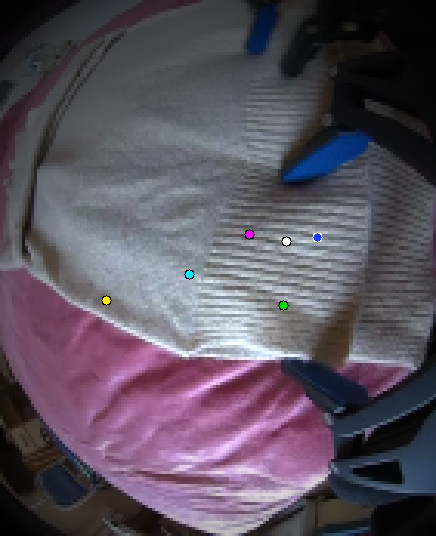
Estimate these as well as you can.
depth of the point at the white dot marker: 0.104 meters
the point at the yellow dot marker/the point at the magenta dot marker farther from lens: the point at the yellow dot marker
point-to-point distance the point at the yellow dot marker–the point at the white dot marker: 0.136 meters
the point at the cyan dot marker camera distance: 0.118 meters
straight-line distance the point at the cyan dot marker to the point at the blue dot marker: 0.074 meters
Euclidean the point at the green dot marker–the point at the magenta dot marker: 0.042 meters
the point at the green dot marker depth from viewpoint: 0.105 meters
